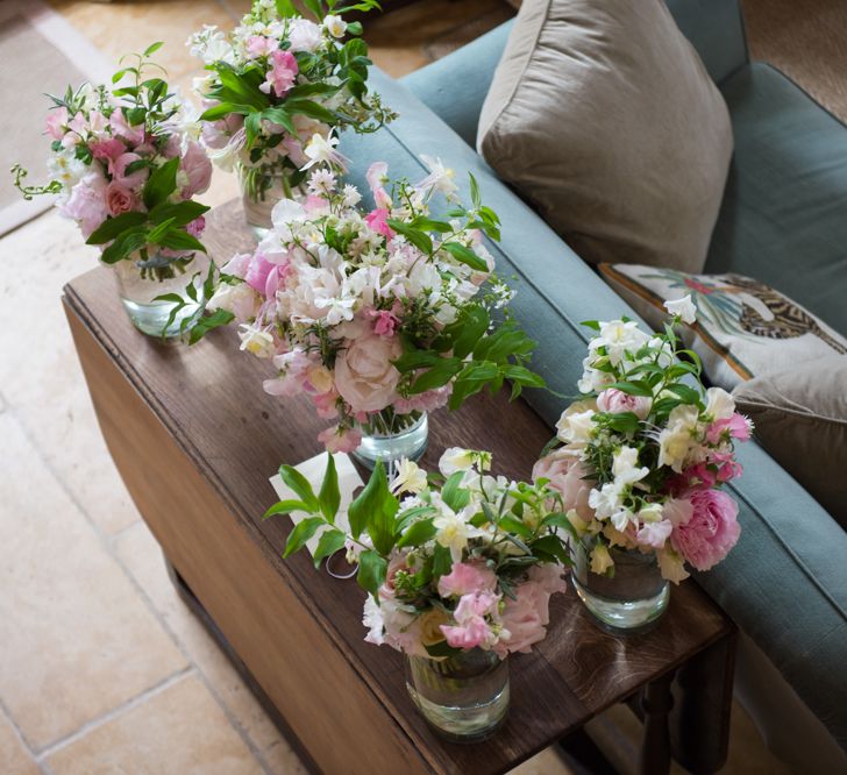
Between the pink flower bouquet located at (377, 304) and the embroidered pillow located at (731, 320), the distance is 0.58m.
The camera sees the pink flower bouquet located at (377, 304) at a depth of 1.67m.
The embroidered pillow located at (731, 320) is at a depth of 2.10m.
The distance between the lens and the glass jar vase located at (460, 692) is 1.66m.
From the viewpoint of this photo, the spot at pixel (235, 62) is 1.91m away.
